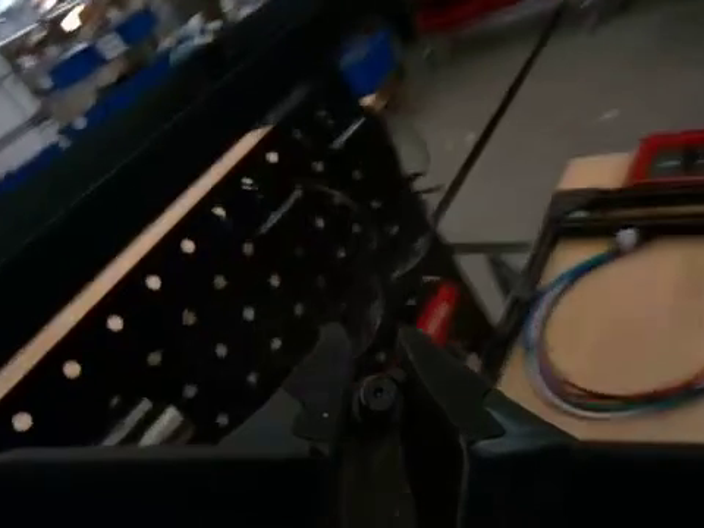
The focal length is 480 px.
**Question:** distance camera the board at (x=213, y=314)
I need it in millimetres. Just the number.
**Answer:** 307

**Question:** Along the viewing direction, how far away is pixel (x=451, y=207)? I need it in millimetres. Just the number.
**Answer:** 2274

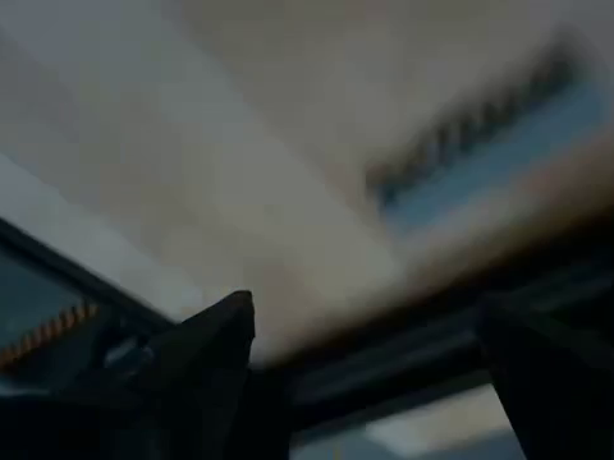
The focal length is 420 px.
**Question:** distance camera pixel (x=461, y=54)
I need it in millimetres. Just the number.
**Answer:** 120

**Question:** Along the viewing direction, how far away is the grey strip at (x=491, y=128)? I need it in millimetres. Just the number.
**Answer:** 134

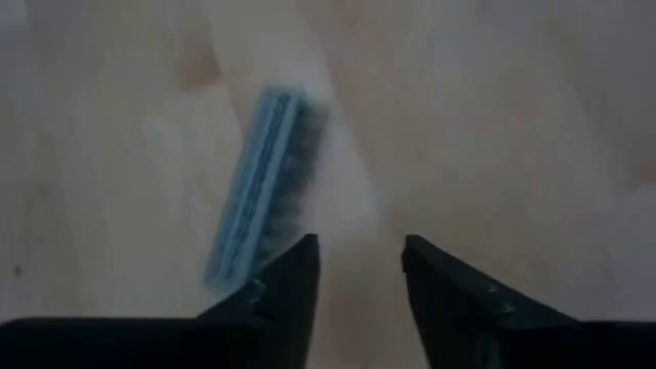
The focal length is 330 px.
**Question:** distance camera the bar at (x=256, y=185)
I need it in millimetres. Just the number.
**Answer:** 134

**Question:** Along the viewing direction, how far away is pixel (x=632, y=306)? I need it in millimetres. Just the number.
**Answer:** 116

